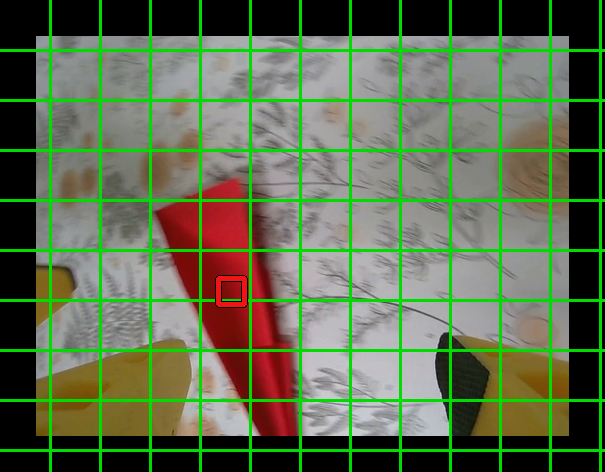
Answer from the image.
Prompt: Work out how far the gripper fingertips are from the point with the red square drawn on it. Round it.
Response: Approx. 0.13m.

